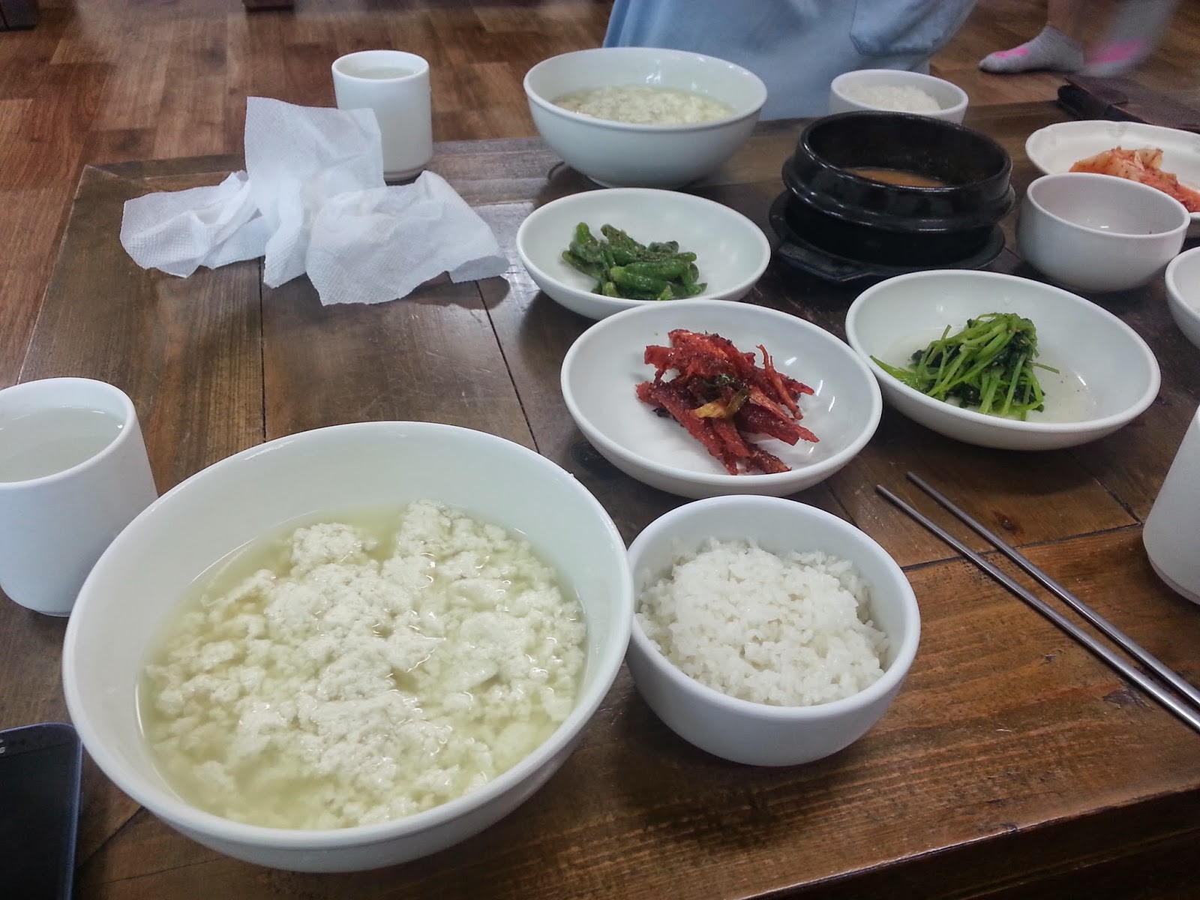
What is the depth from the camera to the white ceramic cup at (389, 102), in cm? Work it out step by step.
Edge pixels: (386, 50), (387, 181)
Physical size parallel to the image plane ≈ 10.2 cm
Size in pixels = √((387 - 386)² + (181 - 50)²) = 131 px
Focal length ≈ 930 px
Distance = focal length · physical size / size in pixels = 930 · 10.2 / 131 = 72.4 cm
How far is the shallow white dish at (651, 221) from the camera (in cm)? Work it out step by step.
Edge pixels: (522, 265), (762, 230)
Physical size parallel to the image plane ≈ 17.3 cm
Size in pixels = √((762 - 522)² + (265 - 230)²) = 243 px
Distance = focal length · physical size / size in pixels = 930 · 17.3 / 243 = 66.2 cm
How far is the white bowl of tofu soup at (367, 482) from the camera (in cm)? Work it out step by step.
Edge pixels: (63, 642), (628, 642)
Physical size parallel to the image plane ≈ 20.8 cm
Size in pixels = 628 - 63 = 565 px
Distance = focal length · physical size / size in pixels = 930 · 20.8 / 565 = 34.2 cm
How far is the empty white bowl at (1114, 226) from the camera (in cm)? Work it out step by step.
Edge pixels: (1017, 228), (1188, 228)
Physical size parallel to the image plane ≈ 11.9 cm
Size in pixels = 1188 - 1017 = 171 px
Distance = focal length · physical size / size in pixels = 930 · 11.9 / 171 = 64.7 cm
